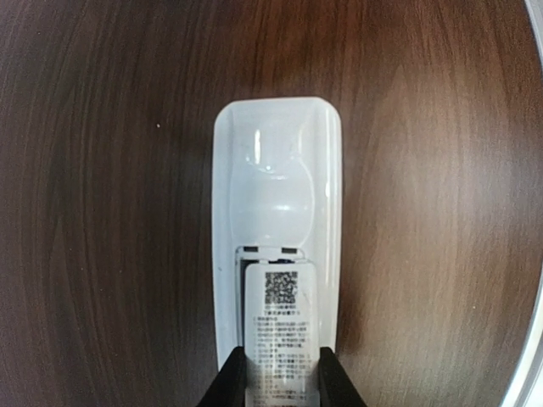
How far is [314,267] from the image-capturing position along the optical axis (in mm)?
91

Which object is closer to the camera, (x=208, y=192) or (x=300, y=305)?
(x=300, y=305)

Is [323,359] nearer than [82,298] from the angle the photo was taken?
Yes

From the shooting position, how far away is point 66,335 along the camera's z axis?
14.7 centimetres

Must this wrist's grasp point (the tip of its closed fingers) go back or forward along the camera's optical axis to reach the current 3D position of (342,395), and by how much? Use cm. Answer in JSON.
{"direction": "back", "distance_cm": 3.1}

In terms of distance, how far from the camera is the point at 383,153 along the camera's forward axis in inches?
4.32

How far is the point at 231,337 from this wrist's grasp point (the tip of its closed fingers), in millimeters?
22

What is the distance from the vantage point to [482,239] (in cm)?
10.3

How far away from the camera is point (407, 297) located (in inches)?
4.32

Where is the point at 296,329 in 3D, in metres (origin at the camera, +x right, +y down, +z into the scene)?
(0.006, 0.036, 0.083)

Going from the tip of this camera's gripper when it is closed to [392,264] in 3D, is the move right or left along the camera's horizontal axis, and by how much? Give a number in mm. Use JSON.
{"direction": "right", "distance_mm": 46}

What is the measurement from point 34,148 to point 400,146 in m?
0.23

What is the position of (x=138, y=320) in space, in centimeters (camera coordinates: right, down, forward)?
(-7.5, 5.8, 13.3)

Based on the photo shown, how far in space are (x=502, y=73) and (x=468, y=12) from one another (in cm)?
3.6

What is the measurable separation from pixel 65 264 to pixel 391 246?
18.3cm

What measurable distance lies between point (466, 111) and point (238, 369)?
0.440 ft

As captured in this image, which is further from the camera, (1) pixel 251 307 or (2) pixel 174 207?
(2) pixel 174 207

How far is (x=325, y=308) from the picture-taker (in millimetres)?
95

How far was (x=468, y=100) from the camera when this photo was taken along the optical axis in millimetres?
102

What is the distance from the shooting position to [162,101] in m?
0.13

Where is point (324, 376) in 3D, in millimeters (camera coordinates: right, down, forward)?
(13, 47, 73)

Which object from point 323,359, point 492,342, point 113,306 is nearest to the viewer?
point 323,359

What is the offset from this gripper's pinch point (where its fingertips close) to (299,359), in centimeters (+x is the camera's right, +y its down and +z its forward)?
(0.5, -0.8, -1.3)

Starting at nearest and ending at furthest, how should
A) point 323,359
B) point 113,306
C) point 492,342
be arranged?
point 323,359 < point 492,342 < point 113,306

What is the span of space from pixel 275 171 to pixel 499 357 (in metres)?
0.14

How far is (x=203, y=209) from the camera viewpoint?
124mm

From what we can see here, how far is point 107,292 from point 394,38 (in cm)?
19.6
